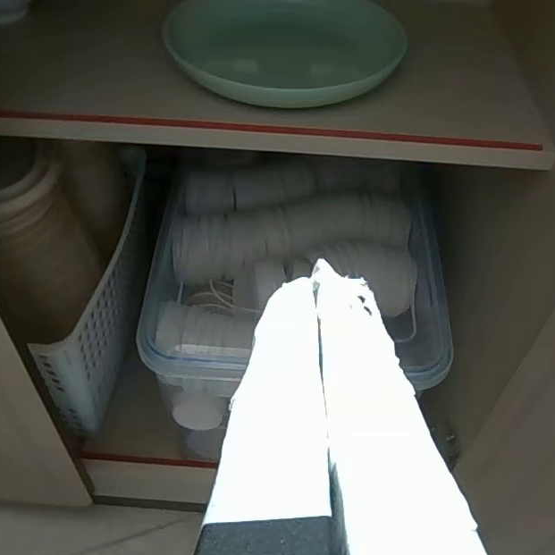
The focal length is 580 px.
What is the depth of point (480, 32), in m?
0.540
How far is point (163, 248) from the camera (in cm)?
63.0
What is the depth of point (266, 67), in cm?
49.0
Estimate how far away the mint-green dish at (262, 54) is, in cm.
47.8
